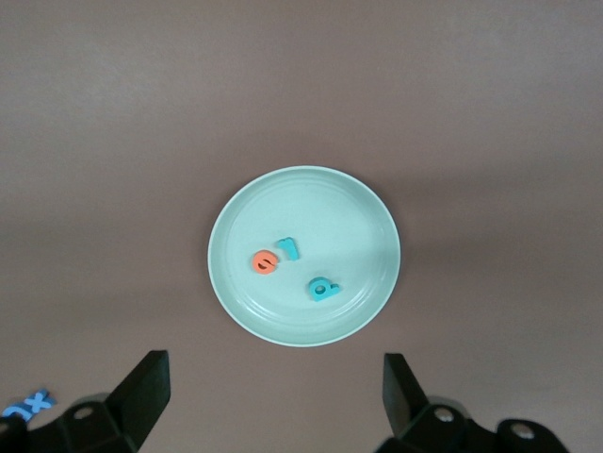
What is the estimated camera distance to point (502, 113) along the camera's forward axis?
1.202 feet

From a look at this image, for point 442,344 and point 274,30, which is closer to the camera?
point 274,30

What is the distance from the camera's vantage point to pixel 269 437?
468 mm

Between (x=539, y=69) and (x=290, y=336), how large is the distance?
1.234ft

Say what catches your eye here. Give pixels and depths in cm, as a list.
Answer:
- green plate (363, 222): 38.8 cm

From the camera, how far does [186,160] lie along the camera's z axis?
0.371 metres

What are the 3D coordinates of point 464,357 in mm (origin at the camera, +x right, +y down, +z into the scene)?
(197, 158, 442)

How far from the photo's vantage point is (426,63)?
35.2 centimetres

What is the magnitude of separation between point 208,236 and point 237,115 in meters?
0.130

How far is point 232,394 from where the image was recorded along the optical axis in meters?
0.449

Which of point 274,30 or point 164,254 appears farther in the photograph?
point 164,254

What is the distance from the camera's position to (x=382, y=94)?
359mm

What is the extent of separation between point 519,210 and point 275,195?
0.870ft

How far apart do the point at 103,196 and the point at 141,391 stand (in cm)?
31.1

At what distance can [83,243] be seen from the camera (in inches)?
15.39

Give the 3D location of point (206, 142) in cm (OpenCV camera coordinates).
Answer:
(-9.8, -8.6, 36.6)

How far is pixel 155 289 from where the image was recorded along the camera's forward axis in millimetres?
408

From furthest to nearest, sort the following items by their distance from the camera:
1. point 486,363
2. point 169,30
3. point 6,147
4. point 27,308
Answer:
point 486,363
point 27,308
point 6,147
point 169,30
